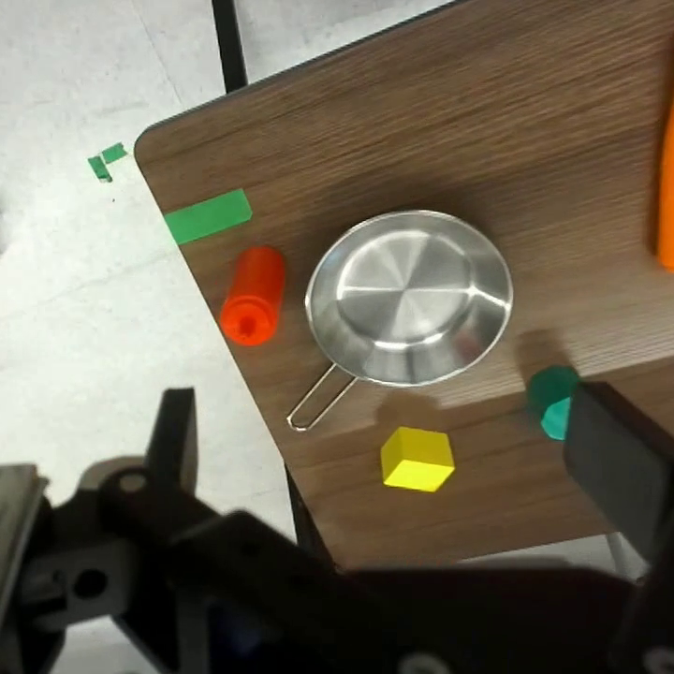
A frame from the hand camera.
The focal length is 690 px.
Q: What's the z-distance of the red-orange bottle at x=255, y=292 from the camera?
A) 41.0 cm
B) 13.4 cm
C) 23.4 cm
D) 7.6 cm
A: A
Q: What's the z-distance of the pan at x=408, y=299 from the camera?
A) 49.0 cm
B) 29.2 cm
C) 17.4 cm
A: A
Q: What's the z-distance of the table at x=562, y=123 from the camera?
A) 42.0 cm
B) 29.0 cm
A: A
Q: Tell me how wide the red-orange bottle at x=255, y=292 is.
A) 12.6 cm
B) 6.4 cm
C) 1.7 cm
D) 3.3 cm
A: D
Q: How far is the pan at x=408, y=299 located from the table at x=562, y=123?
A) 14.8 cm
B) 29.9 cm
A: A
